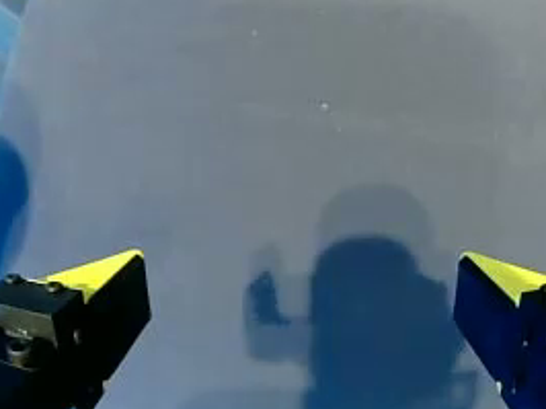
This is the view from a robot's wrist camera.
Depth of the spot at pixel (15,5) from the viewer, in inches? 24.4 inches.
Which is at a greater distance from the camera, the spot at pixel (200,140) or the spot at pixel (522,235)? It's the spot at pixel (200,140).
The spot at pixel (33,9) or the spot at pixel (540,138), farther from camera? The spot at pixel (33,9) is farther.
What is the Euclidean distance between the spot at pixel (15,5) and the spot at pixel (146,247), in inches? approx 24.3 inches
